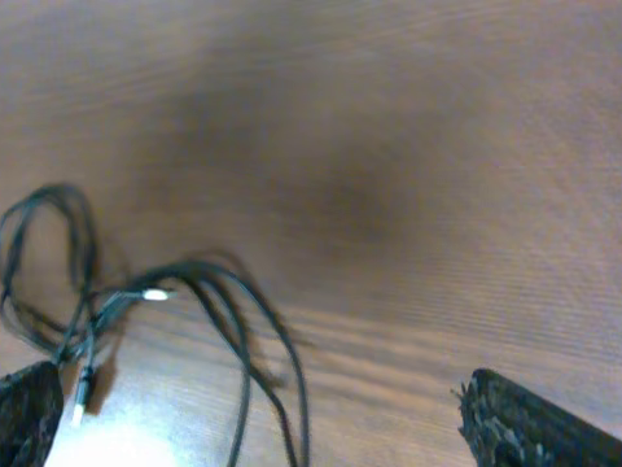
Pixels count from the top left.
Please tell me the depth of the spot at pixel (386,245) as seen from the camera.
20.2cm.
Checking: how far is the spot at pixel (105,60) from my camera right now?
31.0cm.
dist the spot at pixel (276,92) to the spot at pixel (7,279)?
26.2cm.
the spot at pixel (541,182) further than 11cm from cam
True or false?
True.
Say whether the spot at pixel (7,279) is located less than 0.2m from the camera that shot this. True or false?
False.
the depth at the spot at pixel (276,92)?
24.2cm.
